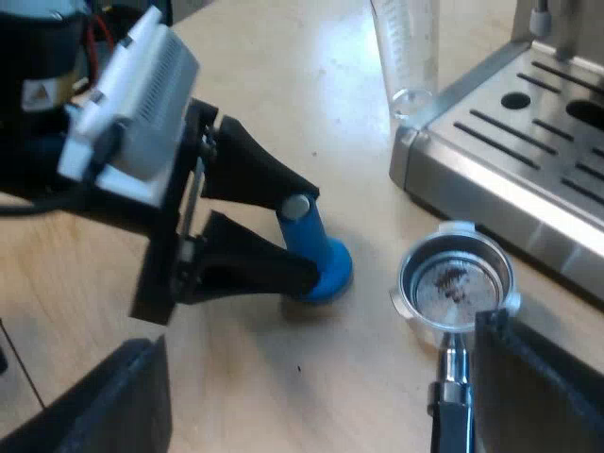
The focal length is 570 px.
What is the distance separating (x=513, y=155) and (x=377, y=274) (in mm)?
115

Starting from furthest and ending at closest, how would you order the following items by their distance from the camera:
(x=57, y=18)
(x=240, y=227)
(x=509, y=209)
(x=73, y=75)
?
(x=509, y=209) > (x=240, y=227) > (x=73, y=75) > (x=57, y=18)

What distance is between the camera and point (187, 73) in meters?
0.26

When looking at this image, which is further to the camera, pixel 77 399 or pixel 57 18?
pixel 57 18

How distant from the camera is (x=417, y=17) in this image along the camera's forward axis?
0.41 meters

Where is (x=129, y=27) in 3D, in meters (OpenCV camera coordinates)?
(-0.375, -0.434, 1.206)

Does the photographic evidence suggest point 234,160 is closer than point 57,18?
No

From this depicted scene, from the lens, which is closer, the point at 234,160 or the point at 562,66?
the point at 234,160

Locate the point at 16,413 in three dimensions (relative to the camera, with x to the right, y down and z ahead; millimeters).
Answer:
(-191, 115, 378)

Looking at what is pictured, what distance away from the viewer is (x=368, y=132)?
0.48 meters

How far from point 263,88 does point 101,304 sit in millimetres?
255

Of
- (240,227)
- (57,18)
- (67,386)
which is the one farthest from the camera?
(67,386)

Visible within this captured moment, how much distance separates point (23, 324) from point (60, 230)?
3.49 inches

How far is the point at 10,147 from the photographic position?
27.2 cm

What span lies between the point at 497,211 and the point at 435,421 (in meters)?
0.14

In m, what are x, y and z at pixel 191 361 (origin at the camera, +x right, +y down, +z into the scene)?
(-0.078, 0.082, 0.377)

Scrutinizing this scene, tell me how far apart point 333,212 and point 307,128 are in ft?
0.34

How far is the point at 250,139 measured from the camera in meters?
0.36

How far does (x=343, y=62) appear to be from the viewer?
553 millimetres

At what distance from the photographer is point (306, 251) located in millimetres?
365

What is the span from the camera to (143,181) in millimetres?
280

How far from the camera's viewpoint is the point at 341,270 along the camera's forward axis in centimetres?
38.3

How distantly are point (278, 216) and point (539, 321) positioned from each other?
168 mm
